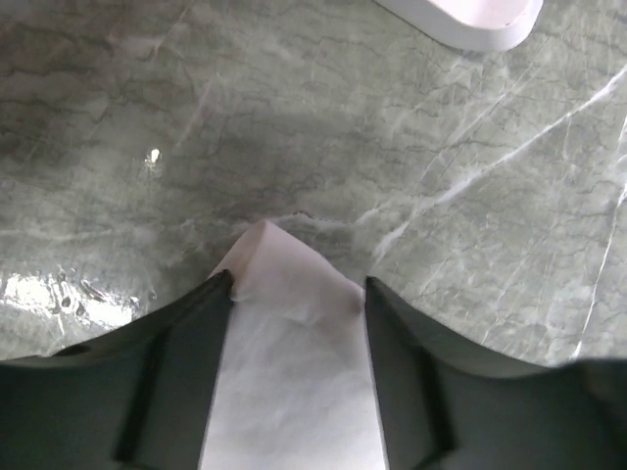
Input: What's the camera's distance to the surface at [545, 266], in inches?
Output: From where the picture was taken, the surface at [545, 266] is about 7.8 inches away.
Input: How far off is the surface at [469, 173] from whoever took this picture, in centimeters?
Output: The surface at [469, 173] lies at roughly 17.6 centimeters from the camera.
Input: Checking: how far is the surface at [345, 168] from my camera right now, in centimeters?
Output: Looking through the camera, the surface at [345, 168] is about 16.0 centimeters away.
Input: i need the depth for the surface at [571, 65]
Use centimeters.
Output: In this image, the depth of the surface at [571, 65] is roughly 18.1 centimeters.
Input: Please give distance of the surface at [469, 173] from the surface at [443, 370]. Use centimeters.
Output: From the surface at [469, 173] to the surface at [443, 370] it is 13.5 centimeters.
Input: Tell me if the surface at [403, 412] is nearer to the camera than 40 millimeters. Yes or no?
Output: no
